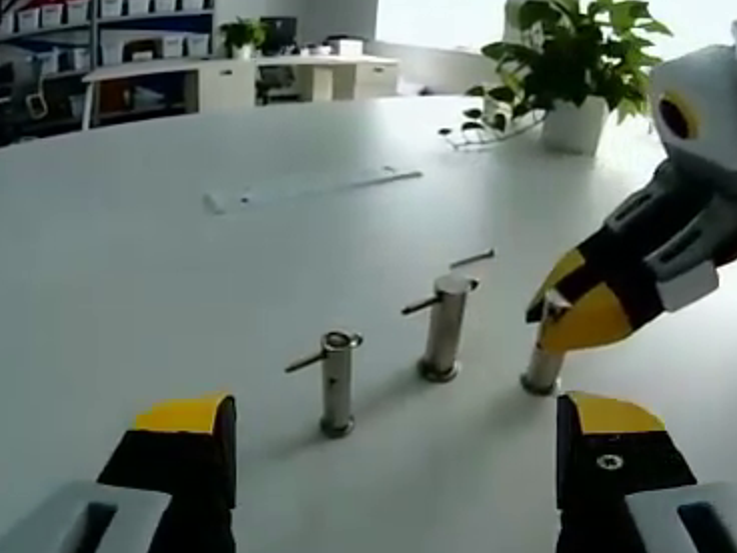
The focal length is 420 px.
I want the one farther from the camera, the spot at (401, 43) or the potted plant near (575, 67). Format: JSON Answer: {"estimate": "spot at (401, 43)"}
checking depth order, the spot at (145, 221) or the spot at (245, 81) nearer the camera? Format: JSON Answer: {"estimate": "spot at (145, 221)"}
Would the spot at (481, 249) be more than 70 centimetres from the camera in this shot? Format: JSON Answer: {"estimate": false}
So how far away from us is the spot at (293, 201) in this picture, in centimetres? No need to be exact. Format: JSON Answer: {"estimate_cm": 48}
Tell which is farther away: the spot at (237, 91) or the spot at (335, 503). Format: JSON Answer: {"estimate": "spot at (237, 91)"}
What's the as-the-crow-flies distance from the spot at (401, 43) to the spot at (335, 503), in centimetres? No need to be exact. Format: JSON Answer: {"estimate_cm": 444}
